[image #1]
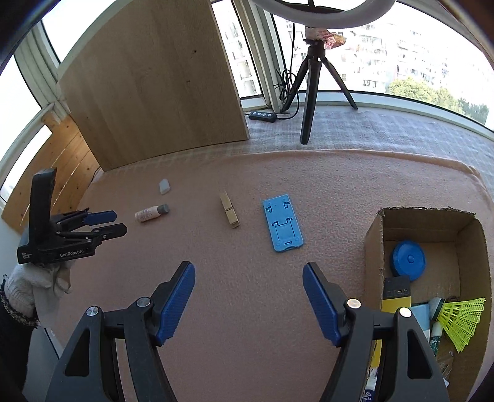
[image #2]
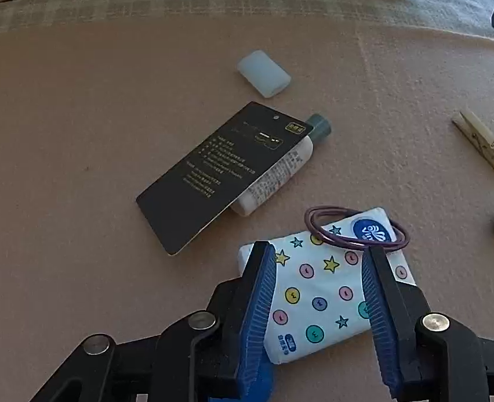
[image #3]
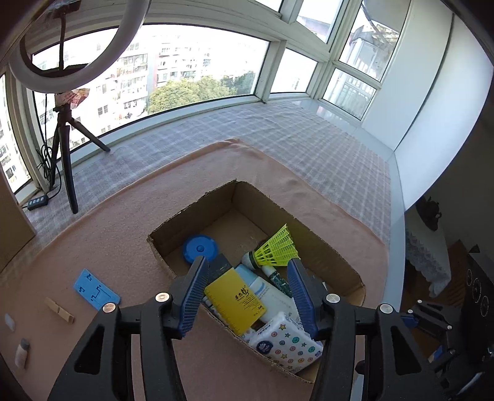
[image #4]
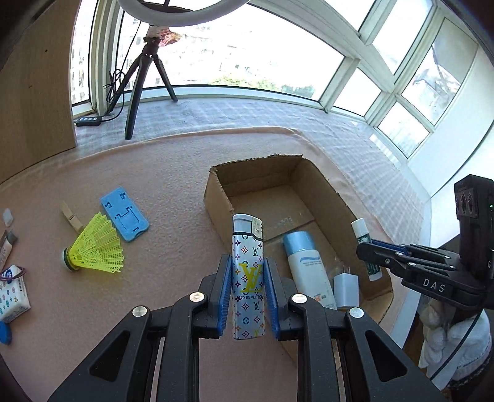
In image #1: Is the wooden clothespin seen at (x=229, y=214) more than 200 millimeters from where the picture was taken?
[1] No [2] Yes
2
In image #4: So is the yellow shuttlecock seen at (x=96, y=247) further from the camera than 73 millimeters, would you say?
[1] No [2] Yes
2
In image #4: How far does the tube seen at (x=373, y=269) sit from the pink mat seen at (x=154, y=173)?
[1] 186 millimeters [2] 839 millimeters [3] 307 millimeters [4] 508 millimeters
3
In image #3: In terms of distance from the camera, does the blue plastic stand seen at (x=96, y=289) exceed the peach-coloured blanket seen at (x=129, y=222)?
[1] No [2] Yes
1
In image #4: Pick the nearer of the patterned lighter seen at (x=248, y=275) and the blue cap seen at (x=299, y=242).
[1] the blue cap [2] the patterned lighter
2
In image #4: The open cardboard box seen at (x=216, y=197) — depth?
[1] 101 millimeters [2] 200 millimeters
2
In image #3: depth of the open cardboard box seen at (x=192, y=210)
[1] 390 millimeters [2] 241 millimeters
2
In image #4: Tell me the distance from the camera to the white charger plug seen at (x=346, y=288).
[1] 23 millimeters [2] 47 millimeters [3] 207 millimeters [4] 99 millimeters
3
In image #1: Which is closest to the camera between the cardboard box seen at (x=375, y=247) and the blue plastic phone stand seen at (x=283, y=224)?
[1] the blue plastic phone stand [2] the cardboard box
2
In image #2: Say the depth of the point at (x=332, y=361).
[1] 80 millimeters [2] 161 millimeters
2
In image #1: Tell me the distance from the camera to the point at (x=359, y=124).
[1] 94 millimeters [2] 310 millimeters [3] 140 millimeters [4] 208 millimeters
2
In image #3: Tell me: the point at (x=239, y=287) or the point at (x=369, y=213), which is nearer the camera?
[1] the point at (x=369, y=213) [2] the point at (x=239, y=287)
2
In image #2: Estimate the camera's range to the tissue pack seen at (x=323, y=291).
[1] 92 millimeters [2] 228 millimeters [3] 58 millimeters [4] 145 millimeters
4
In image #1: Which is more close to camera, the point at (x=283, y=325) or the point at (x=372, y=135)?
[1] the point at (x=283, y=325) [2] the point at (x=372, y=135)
1
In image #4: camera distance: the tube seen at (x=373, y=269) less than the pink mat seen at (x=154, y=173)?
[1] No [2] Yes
2
